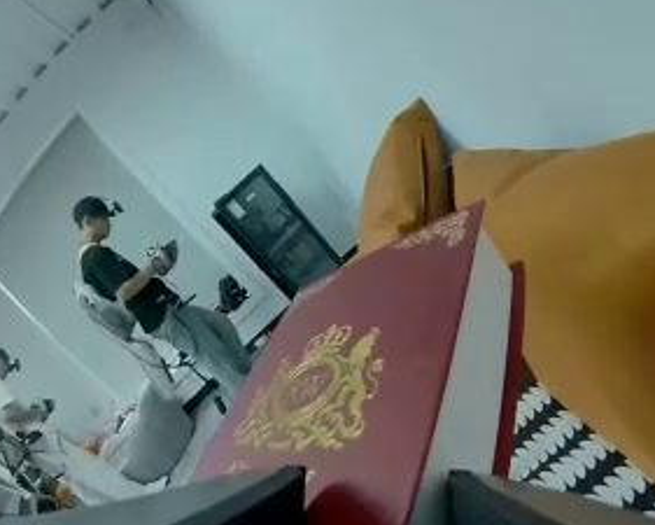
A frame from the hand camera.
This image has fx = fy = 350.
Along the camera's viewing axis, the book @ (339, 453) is 9.8cm out.
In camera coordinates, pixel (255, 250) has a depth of 221.9cm.
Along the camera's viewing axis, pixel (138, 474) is 223.0cm out.
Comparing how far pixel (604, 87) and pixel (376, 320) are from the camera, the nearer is pixel (376, 320).
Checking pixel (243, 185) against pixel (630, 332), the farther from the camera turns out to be pixel (243, 185).
